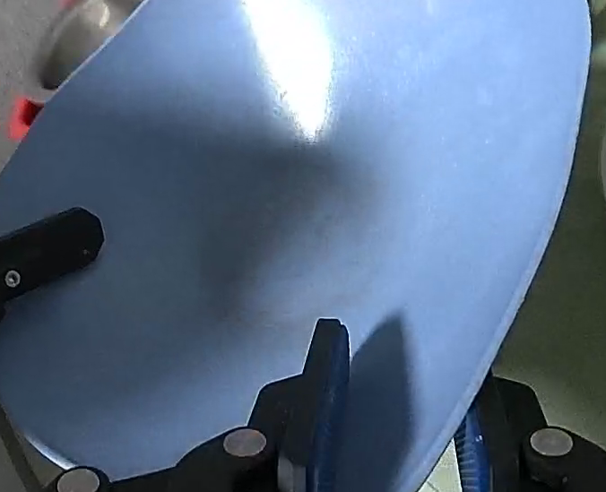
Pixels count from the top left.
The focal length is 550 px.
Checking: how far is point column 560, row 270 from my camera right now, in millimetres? Somewhere near 199mm.
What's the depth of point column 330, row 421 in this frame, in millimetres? I'd estimate 90mm.
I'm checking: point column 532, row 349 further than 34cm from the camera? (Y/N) N
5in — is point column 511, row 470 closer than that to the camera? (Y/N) Y
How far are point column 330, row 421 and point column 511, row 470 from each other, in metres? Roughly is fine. I get 0.03m.
